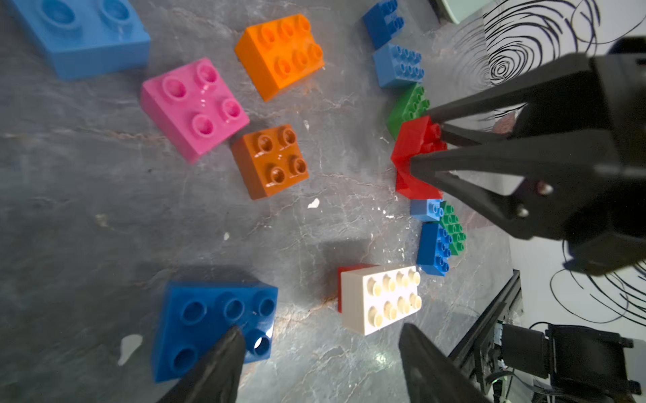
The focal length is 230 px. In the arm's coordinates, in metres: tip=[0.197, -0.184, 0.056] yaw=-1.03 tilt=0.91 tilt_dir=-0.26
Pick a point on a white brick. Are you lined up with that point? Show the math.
White brick: at (381, 300)
Where the gripper would land, going straight down: (263, 304)
Offset right in the picture ≈ 0.060 m
Offset up in the picture ≈ -0.002 m
Picture right, in the arm's axes = (cos(yaw), sin(yaw)) = (cos(-1.03), sin(-1.03)) = (0.515, -0.857)
Picture up, in the arm's axes = (-sin(yaw), cos(yaw)) = (0.857, 0.515)
Move = offset right × picture right + offset up × picture up = 0.060 × (0.515, -0.857) + (-0.002) × (0.857, 0.515) = (0.029, -0.052) m
Goal = tip + move = (0.197, -0.184) + (0.029, -0.052) = (0.226, -0.236) m
Distance to move = √(0.029² + (-0.052)²) = 0.060 m
Lined up (within 0.02 m)? 0.060 ≥ 0.02, so no
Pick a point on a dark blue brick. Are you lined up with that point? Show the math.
Dark blue brick: at (210, 314)
Where the gripper would land, going straight down: (263, 304)
Offset right in the picture ≈ -0.035 m
Offset up in the picture ≈ 0.007 m (as if seen from straight overhead; perspective puts the point's pixel below the landing spot)
Picture right, in the arm's axes = (cos(yaw), sin(yaw)) = (cos(-1.03), sin(-1.03)) = (0.515, -0.857)
Picture up, in the arm's axes = (-sin(yaw), cos(yaw)) = (0.857, 0.515)
Move = offset right × picture right + offset up × picture up = -0.035 × (0.515, -0.857) + 0.007 × (0.857, 0.515) = (-0.012, 0.034) m
Goal = tip + move = (0.197, -0.184) + (-0.012, 0.034) = (0.185, -0.150) m
Distance to move = √((-0.012)² + 0.034²) = 0.036 m
Lined up (within 0.02 m)? 0.036 ≥ 0.02, so no
